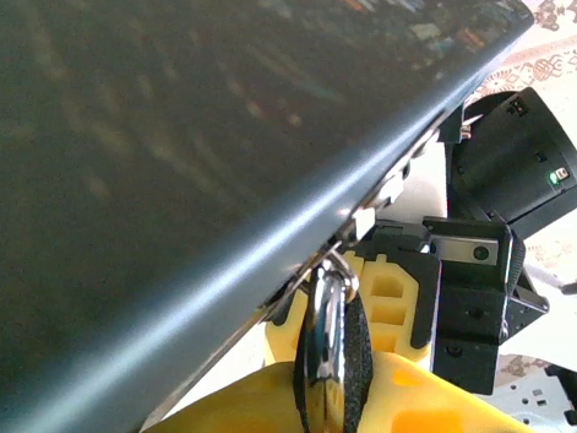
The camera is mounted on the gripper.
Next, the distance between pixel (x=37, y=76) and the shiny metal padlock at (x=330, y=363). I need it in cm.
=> 5.6 centimetres
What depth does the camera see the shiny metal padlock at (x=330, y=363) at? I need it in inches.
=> 3.0 inches
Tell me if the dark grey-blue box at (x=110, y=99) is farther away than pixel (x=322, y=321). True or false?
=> False
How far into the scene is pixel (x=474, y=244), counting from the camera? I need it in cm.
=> 18.4 centimetres
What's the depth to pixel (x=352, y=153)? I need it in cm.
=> 6.6 centimetres
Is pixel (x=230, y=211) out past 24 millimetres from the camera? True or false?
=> True
